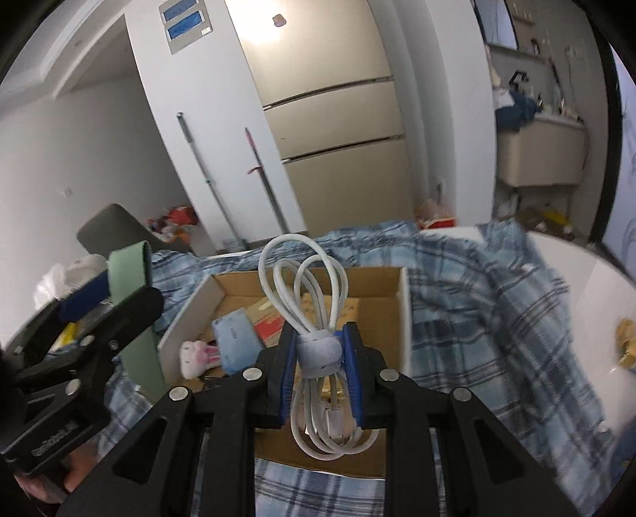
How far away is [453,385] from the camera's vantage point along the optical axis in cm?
15.8

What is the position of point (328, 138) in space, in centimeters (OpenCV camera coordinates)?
(4.5, -50.6, 88.2)

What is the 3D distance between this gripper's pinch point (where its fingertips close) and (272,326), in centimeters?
11.4

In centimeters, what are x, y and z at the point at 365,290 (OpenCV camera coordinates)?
(5.1, 2.6, 25.0)

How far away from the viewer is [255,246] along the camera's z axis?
1.901 metres

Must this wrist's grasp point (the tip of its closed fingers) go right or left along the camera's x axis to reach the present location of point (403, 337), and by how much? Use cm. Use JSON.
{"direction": "right", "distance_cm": 6.7}

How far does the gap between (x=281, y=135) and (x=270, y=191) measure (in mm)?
404

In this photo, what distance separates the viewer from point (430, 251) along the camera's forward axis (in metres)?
0.248

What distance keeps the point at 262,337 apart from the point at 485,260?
0.232m

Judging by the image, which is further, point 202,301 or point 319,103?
point 319,103

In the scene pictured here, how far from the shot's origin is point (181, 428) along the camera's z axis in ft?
0.163

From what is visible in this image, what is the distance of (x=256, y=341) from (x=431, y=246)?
208 mm

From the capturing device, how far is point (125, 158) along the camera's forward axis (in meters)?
2.045

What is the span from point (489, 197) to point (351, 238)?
3.821 ft

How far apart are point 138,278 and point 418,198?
1716mm

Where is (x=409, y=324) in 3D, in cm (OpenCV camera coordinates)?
(7.0, 4.5, 17.4)

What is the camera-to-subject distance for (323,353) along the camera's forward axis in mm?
105

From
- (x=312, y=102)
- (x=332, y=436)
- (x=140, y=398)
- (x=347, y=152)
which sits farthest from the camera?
(x=347, y=152)

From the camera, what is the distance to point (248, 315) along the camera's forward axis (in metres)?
0.252

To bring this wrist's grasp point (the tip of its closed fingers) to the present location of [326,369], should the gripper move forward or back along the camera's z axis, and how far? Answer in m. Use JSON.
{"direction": "back", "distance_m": 0.024}

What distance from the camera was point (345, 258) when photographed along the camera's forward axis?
295mm

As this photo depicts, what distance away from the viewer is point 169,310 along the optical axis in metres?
0.308

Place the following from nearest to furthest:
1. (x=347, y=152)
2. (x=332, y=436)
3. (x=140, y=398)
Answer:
(x=332, y=436), (x=140, y=398), (x=347, y=152)

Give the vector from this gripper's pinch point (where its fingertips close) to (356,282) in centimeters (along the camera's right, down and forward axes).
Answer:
(3.9, -1.9, 11.9)

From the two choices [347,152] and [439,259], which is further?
[347,152]

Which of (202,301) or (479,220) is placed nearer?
(202,301)

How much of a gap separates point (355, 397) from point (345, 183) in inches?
39.91
